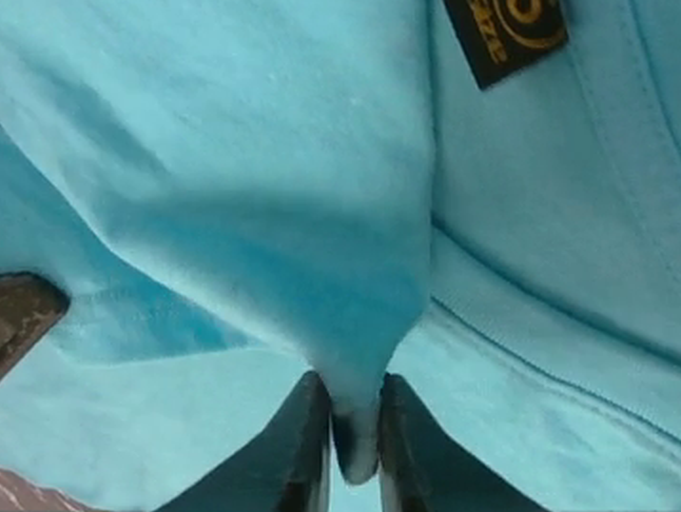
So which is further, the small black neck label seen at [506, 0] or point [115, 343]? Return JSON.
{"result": "point [115, 343]"}
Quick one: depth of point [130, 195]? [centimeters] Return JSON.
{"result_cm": 17.1}
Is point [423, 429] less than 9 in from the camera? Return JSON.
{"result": true}
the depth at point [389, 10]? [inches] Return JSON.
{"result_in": 4.5}
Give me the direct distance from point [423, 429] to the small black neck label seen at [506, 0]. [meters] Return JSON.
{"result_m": 0.061}
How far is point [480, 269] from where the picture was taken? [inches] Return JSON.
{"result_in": 5.6}
